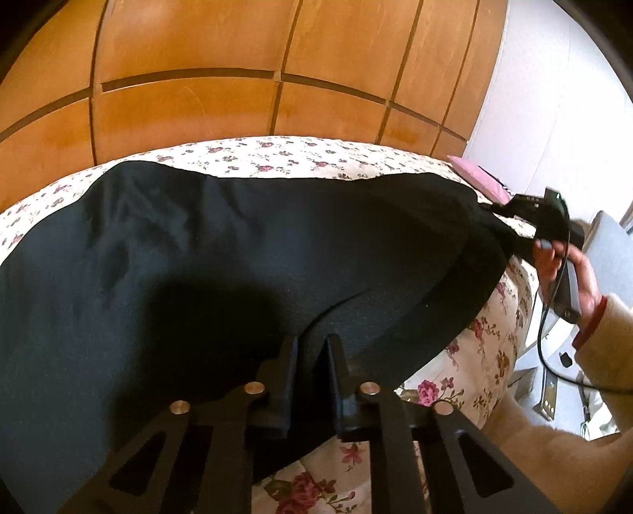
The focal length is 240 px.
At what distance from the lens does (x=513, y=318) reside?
191 mm

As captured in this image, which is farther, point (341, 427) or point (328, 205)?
point (328, 205)

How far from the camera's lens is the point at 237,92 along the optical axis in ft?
1.157

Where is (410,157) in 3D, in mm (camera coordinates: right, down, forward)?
(288, -337, 609)

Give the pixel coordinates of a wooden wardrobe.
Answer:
(237,59)

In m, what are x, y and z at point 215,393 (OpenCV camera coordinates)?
(-0.045, 0.057, 0.099)

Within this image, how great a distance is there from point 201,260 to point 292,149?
0.329 metres

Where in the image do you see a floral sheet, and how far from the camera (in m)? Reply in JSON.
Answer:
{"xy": [276, 154], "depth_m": 0.362}

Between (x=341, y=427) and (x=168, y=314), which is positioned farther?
(x=168, y=314)

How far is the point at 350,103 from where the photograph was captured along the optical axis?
1.614 feet

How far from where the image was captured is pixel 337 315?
0.452 feet

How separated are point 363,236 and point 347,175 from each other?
20.8 cm

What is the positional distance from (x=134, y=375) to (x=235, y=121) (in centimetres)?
46.9

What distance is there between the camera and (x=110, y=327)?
0.102 meters

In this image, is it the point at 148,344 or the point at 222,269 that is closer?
the point at 148,344

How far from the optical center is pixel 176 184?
180 mm

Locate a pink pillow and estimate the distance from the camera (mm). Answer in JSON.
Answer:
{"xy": [479, 175], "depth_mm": 616}

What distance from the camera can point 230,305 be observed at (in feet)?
0.430

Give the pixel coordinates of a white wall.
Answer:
(553,99)

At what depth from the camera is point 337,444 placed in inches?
3.99

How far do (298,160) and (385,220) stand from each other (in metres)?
0.214
